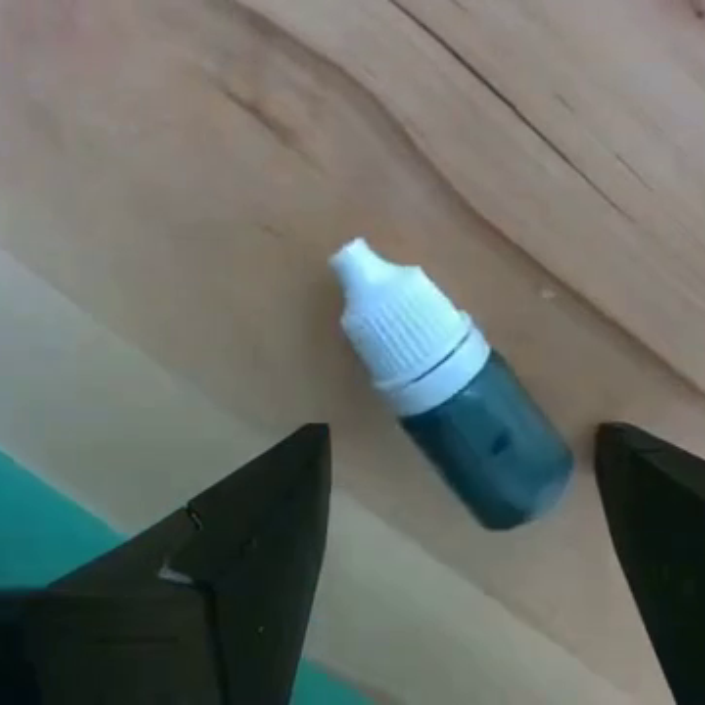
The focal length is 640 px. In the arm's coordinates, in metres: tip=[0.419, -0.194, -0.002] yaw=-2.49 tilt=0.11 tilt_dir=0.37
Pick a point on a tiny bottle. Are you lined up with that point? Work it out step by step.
Tiny bottle: pixel (449, 400)
Where the gripper would land: (478, 456)
Error right in the image ≈ -0.005 m
Error up in the image ≈ 0.015 m
Image right, in the arm's axes = (cos(yaw), sin(yaw)) = (cos(-2.49), sin(-2.49)) = (-0.795, -0.606)
Image up, in the arm's axes = (-sin(yaw), cos(yaw)) = (0.606, -0.795)
Move = error right · image right + error up · image up = -0.005 · (-0.795, -0.606) + 0.015 · (0.606, -0.795) = (0.013, -0.009) m
New position = tip + move = (0.419, -0.194) + (0.013, -0.009) = (0.432, -0.203) m
Length of the move = √(0.013² + (-0.009)²) = 0.016 m
Lined up (within 0.02 m)? 0.016 < 0.02, so yes
